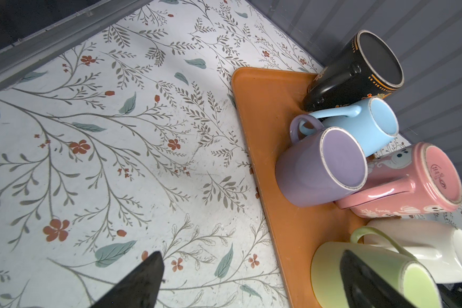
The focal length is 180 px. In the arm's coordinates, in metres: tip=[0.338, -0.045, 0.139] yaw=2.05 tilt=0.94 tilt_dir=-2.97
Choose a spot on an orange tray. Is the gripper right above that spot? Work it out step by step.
Orange tray: at (270, 92)
Spot straight below the gripper: (206, 252)
Error right in the picture ≈ 0.087 m
Error up in the picture ≈ 0.237 m
Picture right, in the arm's axes = (cos(yaw), sin(yaw)) = (cos(2.05), sin(2.05)) = (-0.461, 0.887)
Picture up, in the arm's axes = (-sin(yaw), cos(yaw)) = (-0.887, -0.461)
Move = error right × picture right + error up × picture up = 0.087 × (-0.461, 0.887) + 0.237 × (-0.887, -0.461) = (-0.250, -0.032) m
Target = tip + move = (0.338, -0.045) + (-0.250, -0.032) = (0.088, -0.077) m
Length of the move = √((-0.250)² + (-0.032)²) = 0.252 m
Lined up (within 0.02 m)? 0.252 ≥ 0.02, so no
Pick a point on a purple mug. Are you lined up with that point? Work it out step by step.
Purple mug: at (323, 167)
Spot straight below the gripper: (206, 252)
Error right in the picture ≈ 0.103 m
Error up in the picture ≈ 0.078 m
Picture right, in the arm's axes = (cos(yaw), sin(yaw)) = (cos(2.05), sin(2.05)) = (-0.461, 0.887)
Picture up, in the arm's axes = (-sin(yaw), cos(yaw)) = (-0.887, -0.461)
Move = error right × picture right + error up × picture up = 0.103 × (-0.461, 0.887) + 0.078 × (-0.887, -0.461) = (-0.117, 0.055) m
Target = tip + move = (0.338, -0.045) + (-0.117, 0.055) = (0.221, 0.010) m
Length of the move = √((-0.117)² + 0.055²) = 0.129 m
Lined up (within 0.02 m)? 0.129 ≥ 0.02, so no
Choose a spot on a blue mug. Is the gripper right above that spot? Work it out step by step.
Blue mug: at (367, 118)
Spot straight below the gripper: (206, 252)
Error right in the picture ≈ 0.172 m
Error up in the picture ≈ 0.145 m
Picture right, in the arm's axes = (cos(yaw), sin(yaw)) = (cos(2.05), sin(2.05)) = (-0.461, 0.887)
Picture up, in the arm's axes = (-sin(yaw), cos(yaw)) = (-0.887, -0.461)
Move = error right × picture right + error up × picture up = 0.172 × (-0.461, 0.887) + 0.145 × (-0.887, -0.461) = (-0.208, 0.086) m
Target = tip + move = (0.338, -0.045) + (-0.208, 0.086) = (0.130, 0.041) m
Length of the move = √((-0.208)² + 0.086²) = 0.225 m
Lined up (within 0.02 m)? 0.225 ≥ 0.02, so no
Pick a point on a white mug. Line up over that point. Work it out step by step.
White mug: at (443, 247)
Spot straight below the gripper: (206, 252)
Error right in the picture ≈ 0.262 m
Error up in the picture ≈ 0.001 m
Picture right, in the arm's axes = (cos(yaw), sin(yaw)) = (cos(2.05), sin(2.05)) = (-0.461, 0.887)
Picture up, in the arm's axes = (-sin(yaw), cos(yaw)) = (-0.887, -0.461)
Move = error right × picture right + error up × picture up = 0.262 × (-0.461, 0.887) + 0.001 × (-0.887, -0.461) = (-0.122, 0.232) m
Target = tip + move = (0.338, -0.045) + (-0.122, 0.232) = (0.216, 0.187) m
Length of the move = √((-0.122)² + 0.232²) = 0.262 m
Lined up to begin with (within 0.02 m)? 0.262 ≥ 0.02, so no
